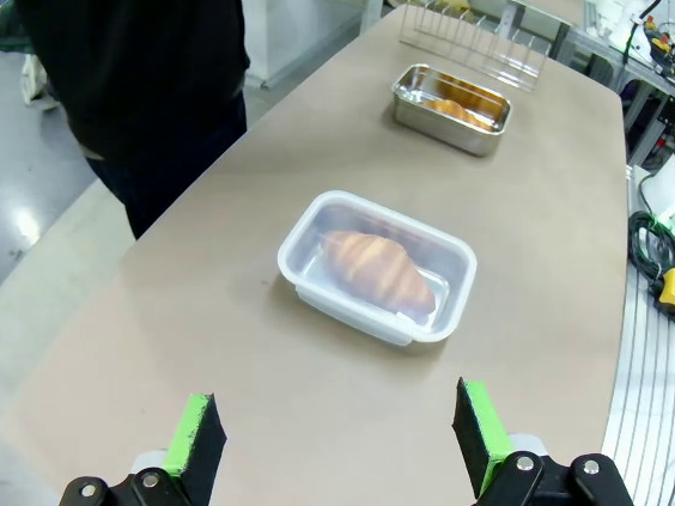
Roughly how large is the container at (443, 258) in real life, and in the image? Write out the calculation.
True size ≈ 19.6 cm
Edge pixels: (290, 234), (463, 307)
Size in the image = √((463 - 290)² + (307 - 234)²) = 188 px
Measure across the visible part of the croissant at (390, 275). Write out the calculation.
True size ≈ 13.2 cm
Edge pixels: (323, 247), (431, 292)
Size in the image = √((431 - 323)² + (292 - 247)²) = 117 px
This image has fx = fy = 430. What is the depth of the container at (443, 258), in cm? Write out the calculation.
Depth = focal length × true size / size in the image = 430 × 19.6 / 188 = 44.8 cm
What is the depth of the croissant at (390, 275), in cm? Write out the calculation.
Depth = focal length × true size / size in the image = 430 × 13.2 / 117 = 48.5 cm
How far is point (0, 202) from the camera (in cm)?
167.8
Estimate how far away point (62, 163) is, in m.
1.831
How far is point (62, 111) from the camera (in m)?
2.053
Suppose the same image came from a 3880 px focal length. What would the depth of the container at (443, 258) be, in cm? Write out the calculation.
Depth = focal length × true size / size in the image = 3880 × 19.6 / 188 = 404.5 cm
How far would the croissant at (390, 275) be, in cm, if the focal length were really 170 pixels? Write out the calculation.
Depth = focal length × true size / size in the image = 170 × 13.2 / 117 = 19.2 cm
